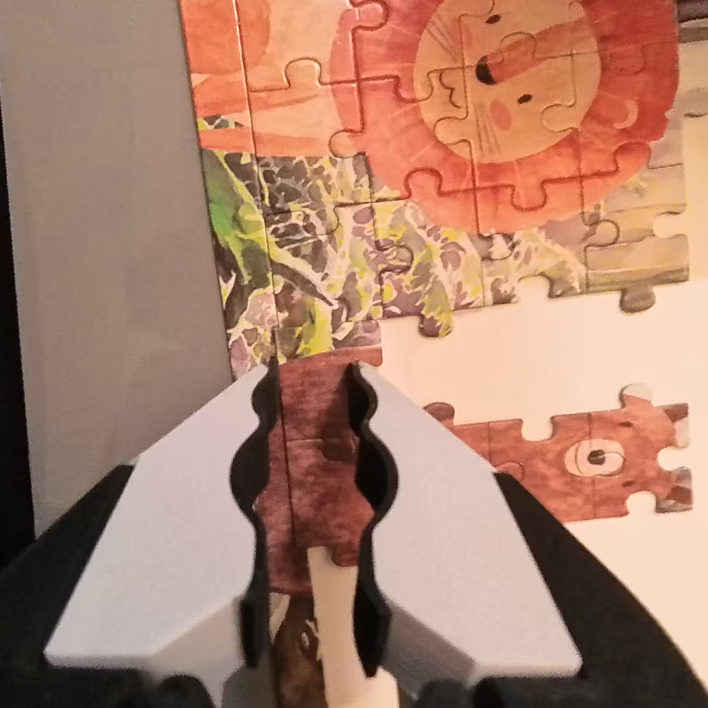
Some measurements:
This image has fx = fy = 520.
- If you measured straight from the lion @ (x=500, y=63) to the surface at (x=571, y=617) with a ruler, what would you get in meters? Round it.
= 0.15
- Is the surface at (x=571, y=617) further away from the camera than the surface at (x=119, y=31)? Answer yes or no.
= No
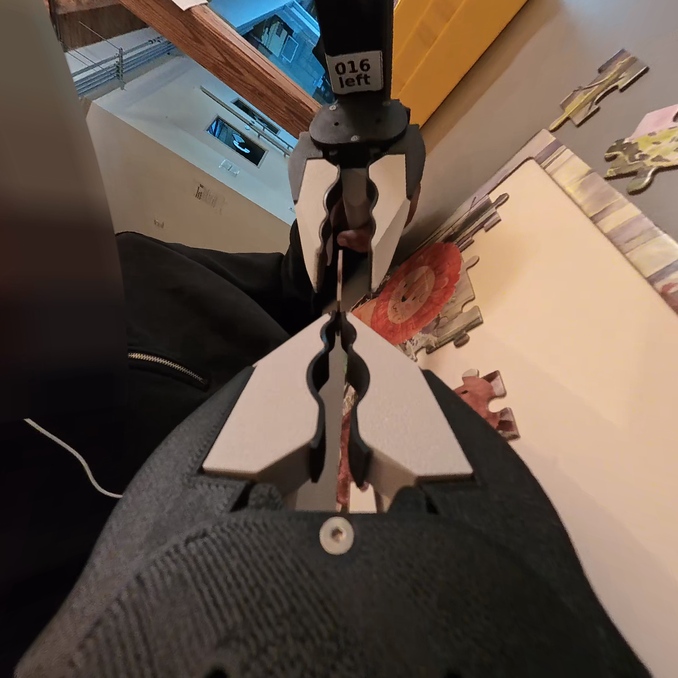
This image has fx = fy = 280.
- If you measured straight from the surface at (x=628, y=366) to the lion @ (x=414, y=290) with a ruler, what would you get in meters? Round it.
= 0.15
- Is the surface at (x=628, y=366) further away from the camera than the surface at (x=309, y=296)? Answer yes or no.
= No
